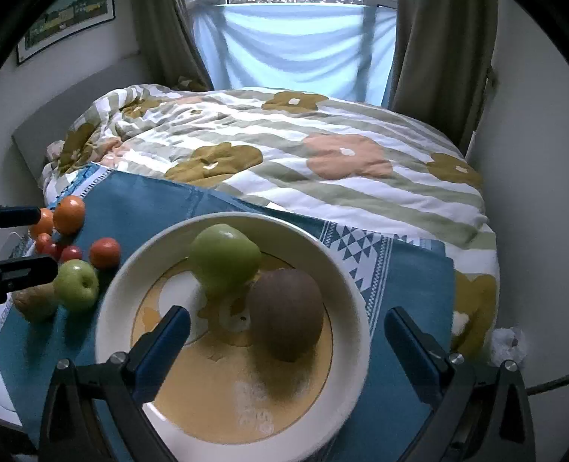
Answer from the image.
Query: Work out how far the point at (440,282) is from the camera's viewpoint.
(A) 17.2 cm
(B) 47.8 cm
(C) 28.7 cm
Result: (A)
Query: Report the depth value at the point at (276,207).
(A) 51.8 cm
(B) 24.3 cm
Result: (A)
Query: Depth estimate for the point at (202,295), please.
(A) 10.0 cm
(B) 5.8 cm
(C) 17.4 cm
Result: (C)
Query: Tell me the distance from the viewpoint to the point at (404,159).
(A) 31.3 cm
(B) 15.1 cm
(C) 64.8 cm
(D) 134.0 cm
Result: (C)
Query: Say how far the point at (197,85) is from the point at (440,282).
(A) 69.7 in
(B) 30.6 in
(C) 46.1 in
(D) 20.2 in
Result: (A)
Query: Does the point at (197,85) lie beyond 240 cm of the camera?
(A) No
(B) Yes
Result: (A)
